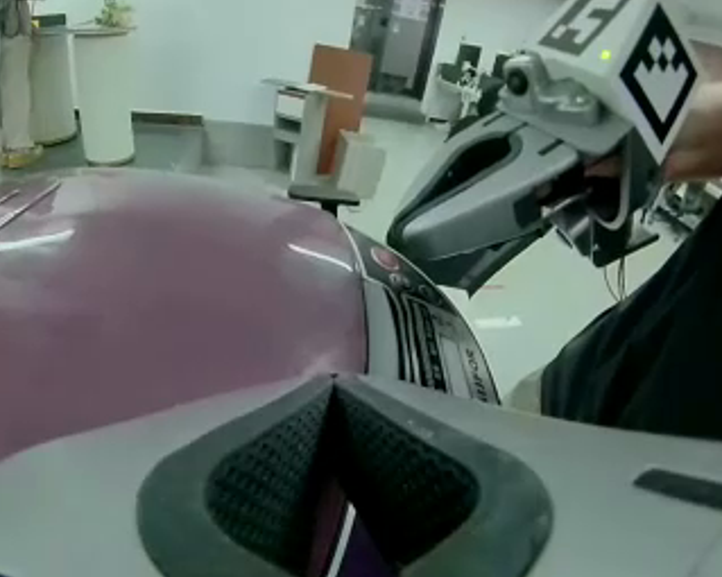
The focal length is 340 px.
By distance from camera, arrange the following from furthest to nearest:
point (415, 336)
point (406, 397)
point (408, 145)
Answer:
point (408, 145), point (415, 336), point (406, 397)

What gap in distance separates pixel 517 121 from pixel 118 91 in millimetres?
1955

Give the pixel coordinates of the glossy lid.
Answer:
(102, 317)

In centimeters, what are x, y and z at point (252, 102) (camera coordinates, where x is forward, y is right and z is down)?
(222.8, -81.5, -138.6)

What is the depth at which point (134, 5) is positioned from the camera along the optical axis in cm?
150.1

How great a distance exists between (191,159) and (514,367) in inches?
91.12

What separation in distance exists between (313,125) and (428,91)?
3.567 meters

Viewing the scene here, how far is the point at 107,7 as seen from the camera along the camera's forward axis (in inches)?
39.66

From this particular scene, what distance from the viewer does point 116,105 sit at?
52.61 inches

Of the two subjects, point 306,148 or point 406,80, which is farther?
point 406,80

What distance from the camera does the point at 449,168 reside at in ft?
0.667

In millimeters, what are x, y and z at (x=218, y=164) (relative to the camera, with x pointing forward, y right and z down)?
(2426, -1132, -964)

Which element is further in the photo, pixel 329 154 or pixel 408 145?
pixel 408 145

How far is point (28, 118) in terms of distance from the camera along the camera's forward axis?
1.222 m

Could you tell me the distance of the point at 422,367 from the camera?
0.496ft

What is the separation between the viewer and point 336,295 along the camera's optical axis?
149 millimetres

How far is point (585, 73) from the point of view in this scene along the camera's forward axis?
0.131 m

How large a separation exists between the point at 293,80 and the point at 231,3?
28.30 inches
